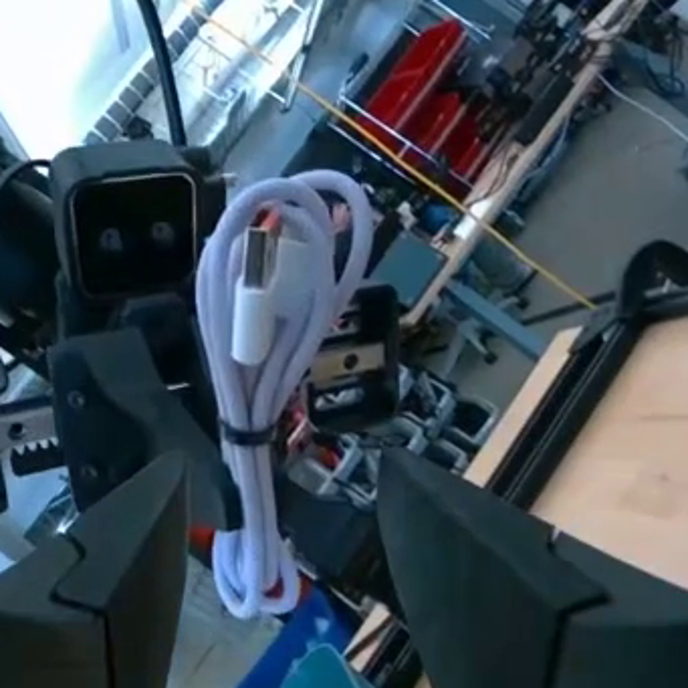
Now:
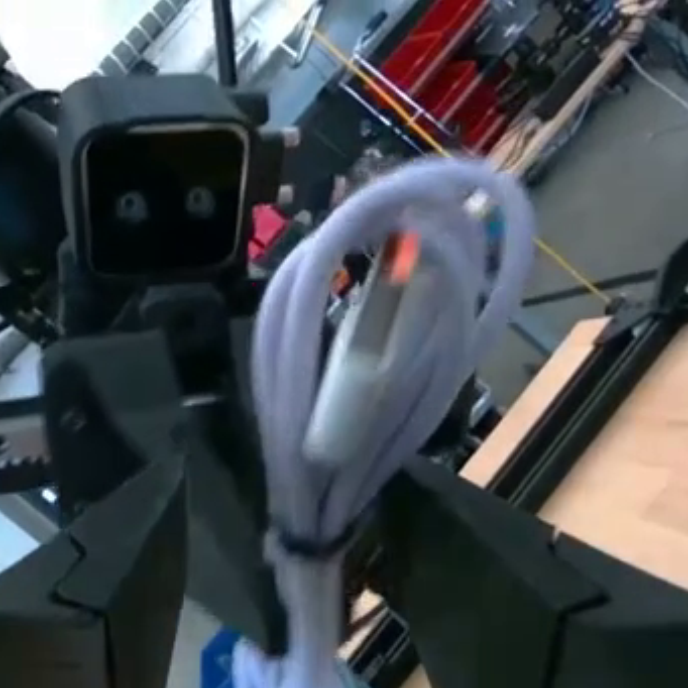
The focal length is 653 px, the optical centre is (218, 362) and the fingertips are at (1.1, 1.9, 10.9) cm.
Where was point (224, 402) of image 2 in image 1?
[195, 384]
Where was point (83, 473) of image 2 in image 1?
[86, 442]
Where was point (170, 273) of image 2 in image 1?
[143, 288]
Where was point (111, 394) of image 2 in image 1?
[104, 375]
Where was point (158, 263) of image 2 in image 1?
[134, 282]
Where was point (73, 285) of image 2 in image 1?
[69, 305]
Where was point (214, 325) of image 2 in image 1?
[179, 322]
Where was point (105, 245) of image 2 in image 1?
[92, 270]
